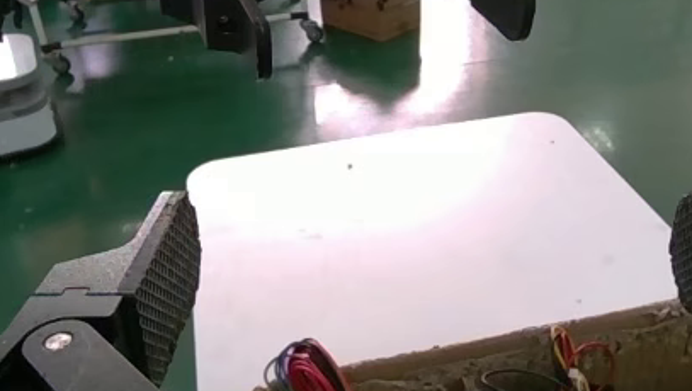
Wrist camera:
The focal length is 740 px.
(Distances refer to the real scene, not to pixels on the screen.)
Let me check the distance from the point at <592, 364> to the point at <277, 386>.
0.17 metres
Distance of the point at <665, 305> from camera < 0.2 metres?
nope
Find the distance between the point at <652, 383> and the camera.
0.43 metres
Find the distance between the point at <364, 385> and the camera.
0.39 metres
Depth to the point at <592, 364>, please.
0.41 metres
What's the distance to the point at <277, 386> from the camera position?
0.38 metres
